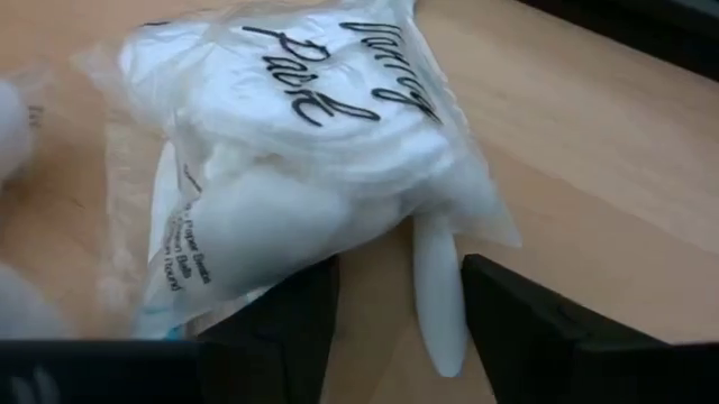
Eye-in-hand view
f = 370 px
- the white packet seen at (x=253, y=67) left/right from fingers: Left by 4.1 centimetres.
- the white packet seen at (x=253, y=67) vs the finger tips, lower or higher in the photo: Higher.
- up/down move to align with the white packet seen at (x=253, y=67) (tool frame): Up by 5.6 centimetres.
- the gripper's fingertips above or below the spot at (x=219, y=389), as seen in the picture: Above.
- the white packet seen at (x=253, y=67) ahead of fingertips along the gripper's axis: 1.5 centimetres.
